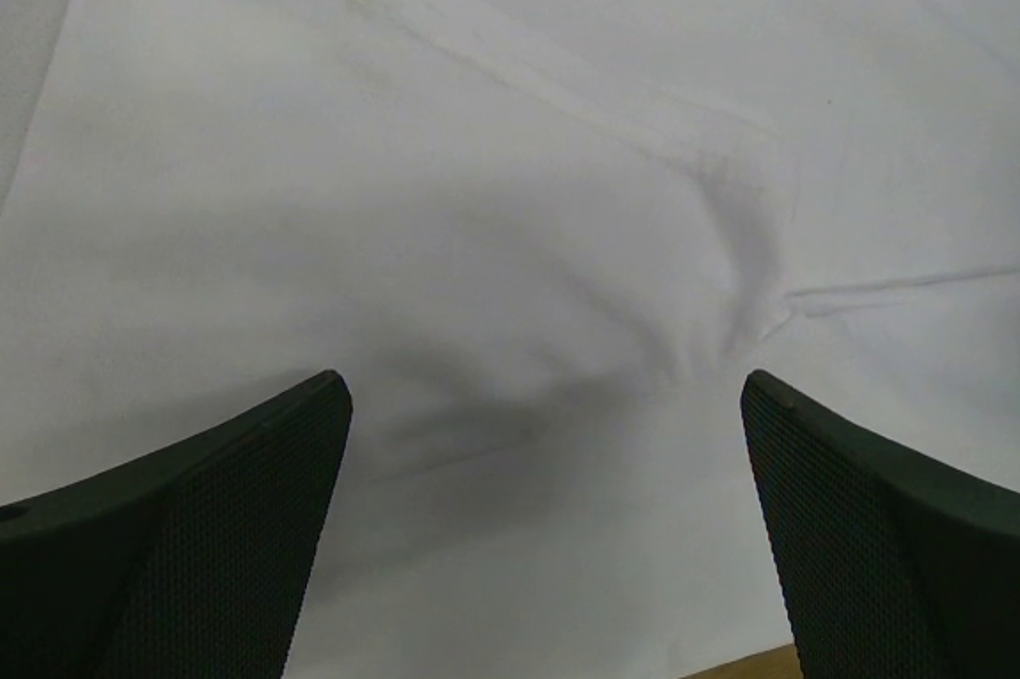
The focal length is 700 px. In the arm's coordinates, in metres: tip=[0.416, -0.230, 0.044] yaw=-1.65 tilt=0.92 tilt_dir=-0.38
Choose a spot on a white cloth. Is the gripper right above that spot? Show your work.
White cloth: at (543, 151)
Where the gripper would land: (508, 375)
Error right in the picture ≈ 0.009 m
Error up in the picture ≈ 0.056 m
Picture right, in the arm's axes = (cos(yaw), sin(yaw)) = (cos(-1.65), sin(-1.65)) = (-0.079, -0.997)
Picture up, in the arm's axes = (-sin(yaw), cos(yaw)) = (0.997, -0.079)
Move = error right × picture right + error up × picture up = 0.009 × (-0.079, -0.997) + 0.056 × (0.997, -0.079) = (0.055, -0.013) m
Target = tip + move = (0.416, -0.230) + (0.055, -0.013) = (0.471, -0.243) m
Distance to move = √(0.055² + (-0.013)²) = 0.057 m
Lined up (within 0.02 m)? 0.057 ≥ 0.02, so no
